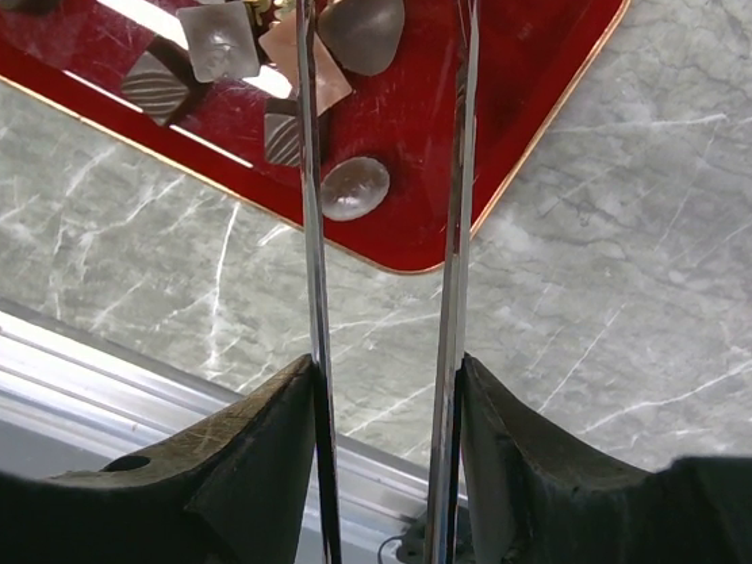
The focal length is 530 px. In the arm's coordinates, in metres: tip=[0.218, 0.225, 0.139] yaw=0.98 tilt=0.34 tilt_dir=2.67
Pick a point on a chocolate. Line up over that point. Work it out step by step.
Chocolate: pixel (160, 84)
Where the gripper would land: (408, 205)
Gap right in the image ≈ -0.102 m
Gap up in the image ≈ 0.058 m
Image right, in the arm's axes = (cos(yaw), sin(yaw)) = (cos(0.98), sin(0.98)) = (0.557, 0.830)
Image up, in the arm's axes = (-sin(yaw), cos(yaw)) = (-0.830, 0.557)
Move = gap right * image right + gap up * image up = -0.102 * (0.557, 0.830) + 0.058 * (-0.830, 0.557) = (-0.105, -0.052) m
Target = tip + move = (0.218, 0.225) + (-0.105, -0.052) = (0.113, 0.173) m
Length of the move = sqrt((-0.105)^2 + (-0.052)^2) = 0.117 m
Lined up before moving (within 0.02 m)? 0.117 >= 0.02, so no
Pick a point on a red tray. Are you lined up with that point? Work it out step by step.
Red tray: pixel (545, 30)
Where the gripper would land: (408, 205)
Gap right in the image ≈ 0.056 m
Gap up in the image ≈ 0.076 m
Image right, in the arm's axes = (cos(yaw), sin(yaw)) = (cos(0.98), sin(0.98)) = (0.557, 0.830)
Image up, in the arm's axes = (-sin(yaw), cos(yaw)) = (-0.830, 0.557)
Move = gap right * image right + gap up * image up = 0.056 * (0.557, 0.830) + 0.076 * (-0.830, 0.557) = (-0.032, 0.089) m
Target = tip + move = (0.218, 0.225) + (-0.032, 0.089) = (0.186, 0.314) m
Length of the move = sqrt((-0.032)^2 + 0.089^2) = 0.095 m
Lined up (within 0.02 m)? 0.095 >= 0.02, so no
